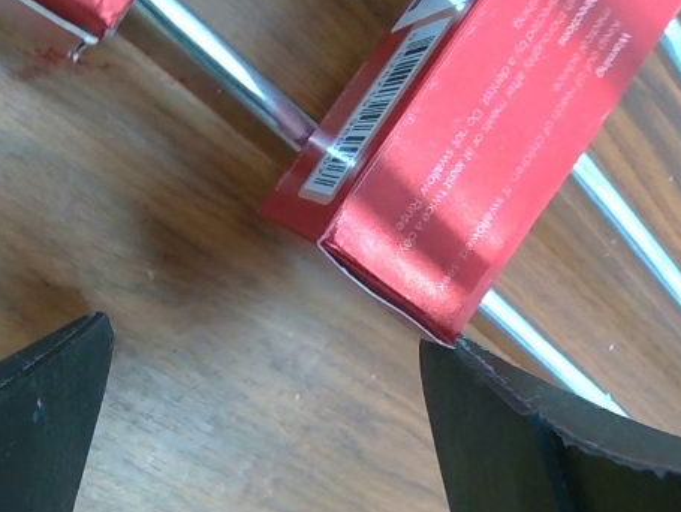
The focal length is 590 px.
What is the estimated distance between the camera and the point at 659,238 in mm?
263

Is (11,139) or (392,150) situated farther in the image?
(11,139)

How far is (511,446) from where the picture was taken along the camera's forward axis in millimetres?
93

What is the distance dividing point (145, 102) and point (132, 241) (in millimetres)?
39

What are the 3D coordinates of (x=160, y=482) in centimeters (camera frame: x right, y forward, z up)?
(-5.5, 17.7, -7.0)

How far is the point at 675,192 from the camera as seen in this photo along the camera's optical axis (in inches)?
10.31

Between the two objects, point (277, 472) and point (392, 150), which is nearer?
point (392, 150)

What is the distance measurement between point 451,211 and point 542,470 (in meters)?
0.05

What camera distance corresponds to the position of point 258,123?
0.17 m

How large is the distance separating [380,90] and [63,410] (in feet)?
0.31

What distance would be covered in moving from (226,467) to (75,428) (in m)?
0.07

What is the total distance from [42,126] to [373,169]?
92 mm

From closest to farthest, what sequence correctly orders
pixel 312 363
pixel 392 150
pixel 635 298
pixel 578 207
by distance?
pixel 392 150 < pixel 312 363 < pixel 578 207 < pixel 635 298

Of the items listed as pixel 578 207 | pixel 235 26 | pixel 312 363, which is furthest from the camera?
pixel 578 207

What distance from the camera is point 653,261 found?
8.69 inches

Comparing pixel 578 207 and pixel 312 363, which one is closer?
pixel 312 363

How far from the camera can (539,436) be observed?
0.272 ft

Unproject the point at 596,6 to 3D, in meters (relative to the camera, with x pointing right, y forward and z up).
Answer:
(0.051, 0.120, 0.050)

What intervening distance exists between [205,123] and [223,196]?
0.071 ft

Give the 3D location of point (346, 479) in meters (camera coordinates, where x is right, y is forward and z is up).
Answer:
(0.002, 0.208, -0.079)

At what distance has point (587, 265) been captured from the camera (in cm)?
24.5

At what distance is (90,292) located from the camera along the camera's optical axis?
0.16m

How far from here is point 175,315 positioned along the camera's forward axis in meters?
0.17
